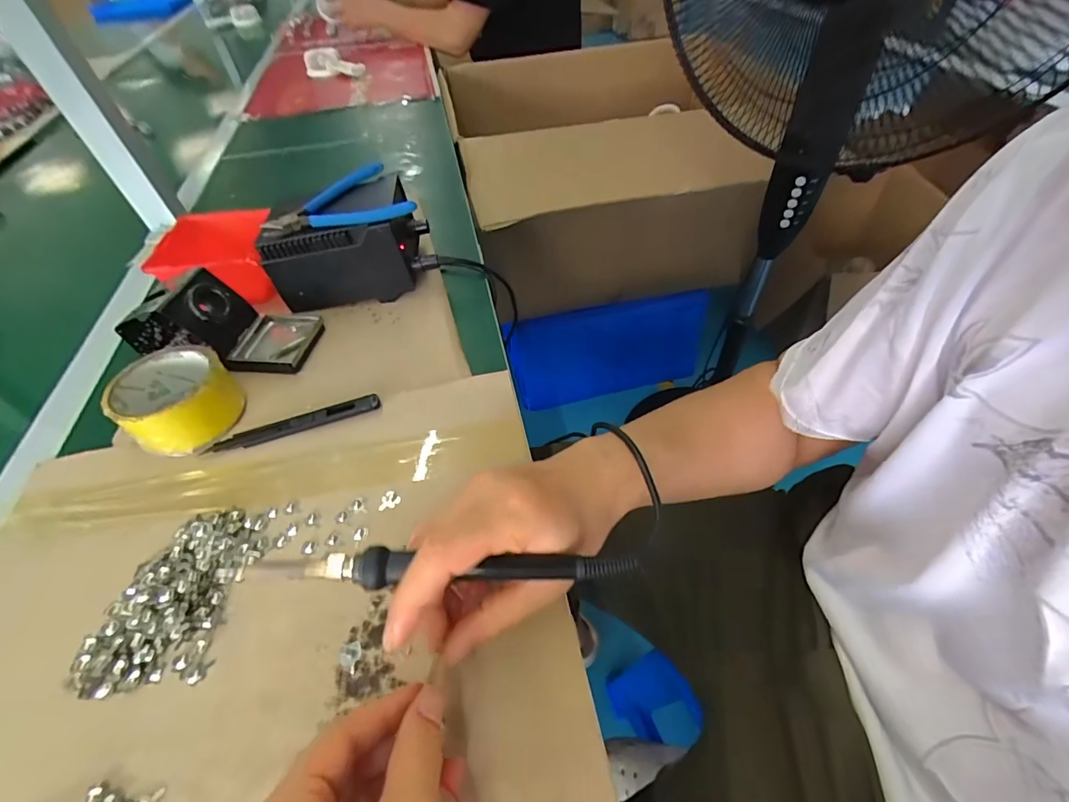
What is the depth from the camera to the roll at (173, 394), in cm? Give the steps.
Edge pixels: (123, 431), (216, 354)
Actual size parallel to the image plane ≈ 10.2 cm
Size in the image = √((216 - 123)² + (431 - 354)²) = 121 px
Focal length ≈ 460 px
Depth = focal length · actual size / size in the image = 460 · 10.2 / 121 = 38.8 cm
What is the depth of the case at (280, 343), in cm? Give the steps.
Edge pixels: (224, 364), (323, 320)
Actual size parallel to the image plane ≈ 10.7 cm
Size in the image = √((323 - 224)² + (364 - 320)²) = 108 px
Depth = focal length · actual size / size in the image = 460 · 10.7 / 108 = 45.6 cm
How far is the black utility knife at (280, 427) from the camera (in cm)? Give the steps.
Edge pixels: (203, 452), (380, 400)
Actual size parallel to the image plane ≈ 15.7 cm
Size in the image = √((380 - 203)² + (452 - 400)²) = 184 px
Depth = focal length · actual size / size in the image = 460 · 15.7 / 184 = 39.2 cm
